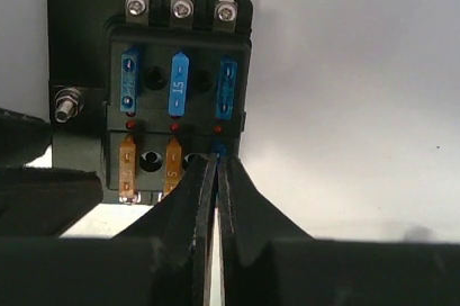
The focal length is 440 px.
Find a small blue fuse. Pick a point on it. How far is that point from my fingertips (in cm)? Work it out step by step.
Where the fingertips would meet: pixel (206, 164), depth ≈ 14.9 cm
Small blue fuse: pixel (128, 57), depth ≈ 14.1 cm
Forward = object depth - fingertip depth = 14.1 - 14.9 = -0.8 cm
Right of the fingertips ≈ -2.5 cm
Down from the fingertips ≈ -3.5 cm
Total distance = √(forward² + right² + down²) = √((-0.8)² + (-2.5)² + (-3.5)²) = 4.4 cm
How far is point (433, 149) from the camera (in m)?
0.18
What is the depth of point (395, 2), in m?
0.16
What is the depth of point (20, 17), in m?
0.15
